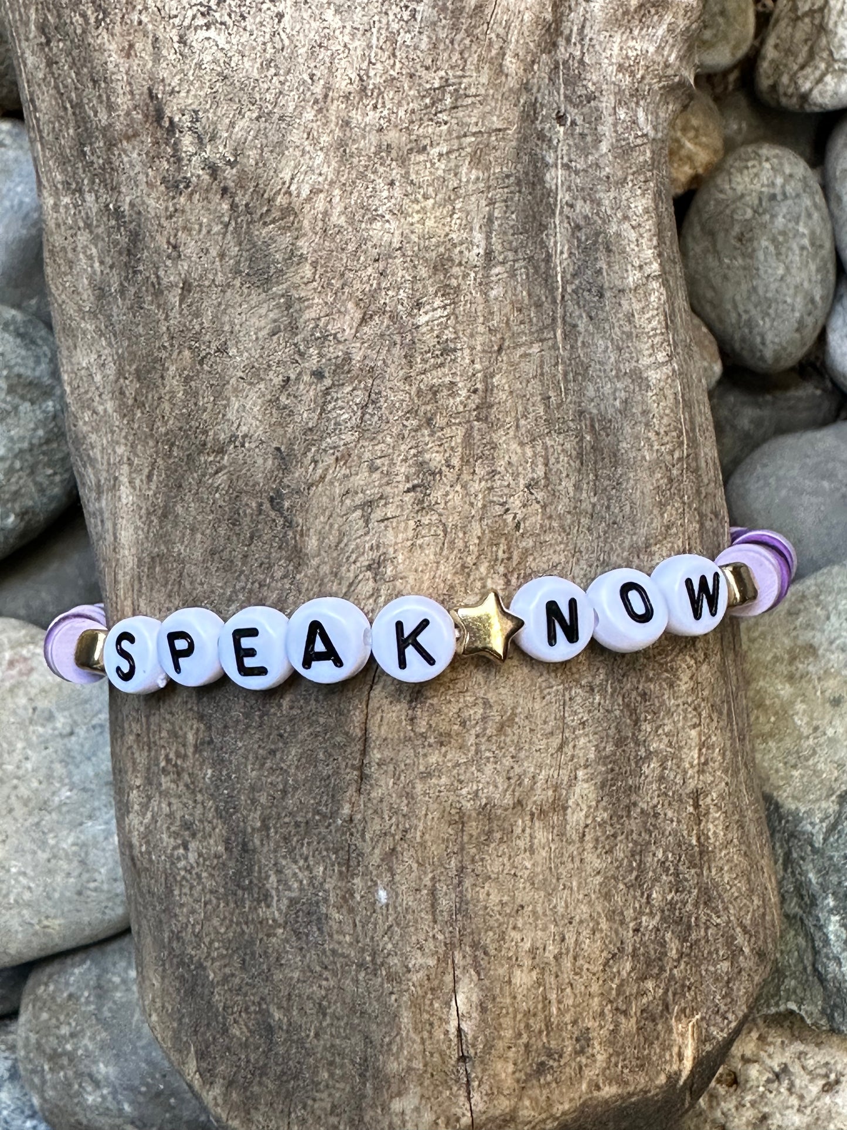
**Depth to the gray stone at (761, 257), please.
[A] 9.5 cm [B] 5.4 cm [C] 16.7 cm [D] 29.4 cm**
[C]

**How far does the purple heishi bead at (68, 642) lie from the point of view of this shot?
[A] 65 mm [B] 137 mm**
[B]

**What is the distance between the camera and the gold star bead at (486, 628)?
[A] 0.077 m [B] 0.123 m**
[B]

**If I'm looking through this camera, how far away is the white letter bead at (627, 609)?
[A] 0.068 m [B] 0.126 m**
[B]

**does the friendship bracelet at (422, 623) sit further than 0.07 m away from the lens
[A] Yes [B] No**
[A]

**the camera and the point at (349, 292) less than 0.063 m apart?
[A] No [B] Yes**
[A]

